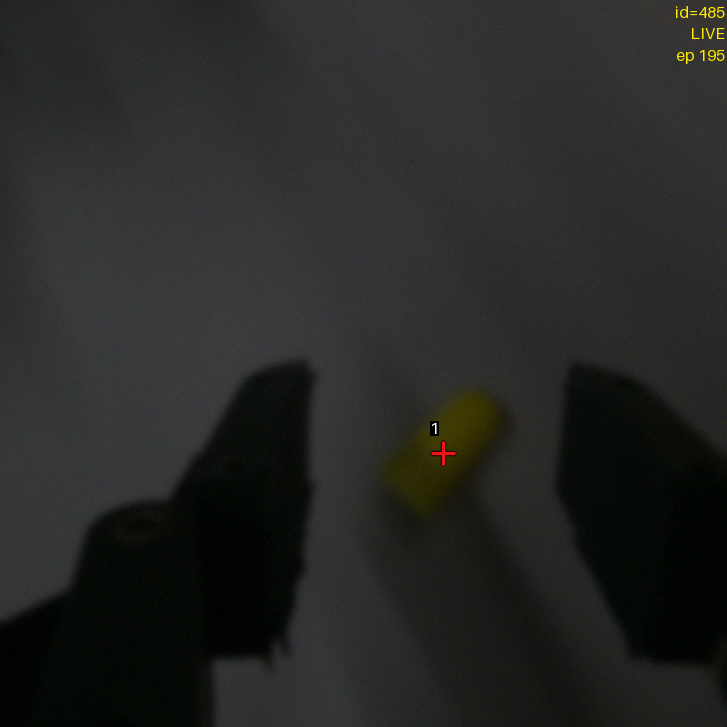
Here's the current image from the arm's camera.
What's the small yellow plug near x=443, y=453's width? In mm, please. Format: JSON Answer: {"value_mm": 13}
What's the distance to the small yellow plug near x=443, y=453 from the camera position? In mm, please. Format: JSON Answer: {"value_mm": 121}
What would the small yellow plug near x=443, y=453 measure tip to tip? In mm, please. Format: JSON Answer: {"value_mm": 26}
